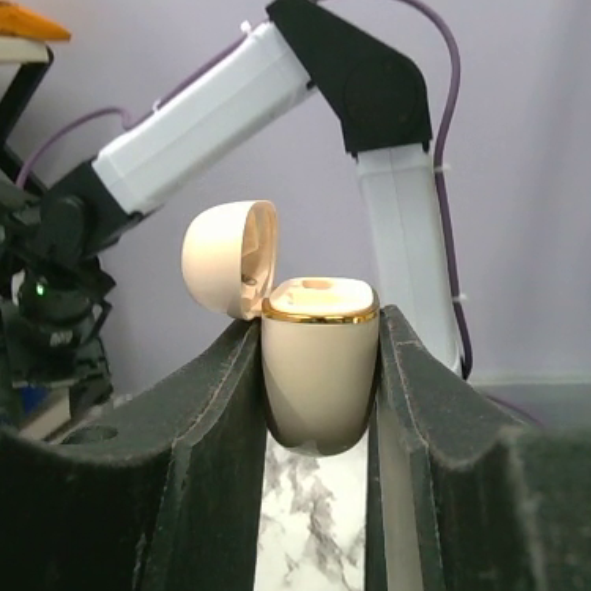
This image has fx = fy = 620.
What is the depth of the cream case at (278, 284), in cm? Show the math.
True span ≈ 5.4 cm
Edges: (231, 203), (363, 431)
Span in pixels = √((363 − 231)² + (431 − 203)²) = 263 px
Depth = focal length × true span / span in pixels = 620 × 5.4 / 263 = 12.7 cm
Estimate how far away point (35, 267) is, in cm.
49.7
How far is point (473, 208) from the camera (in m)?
0.772
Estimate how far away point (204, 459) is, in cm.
7.3
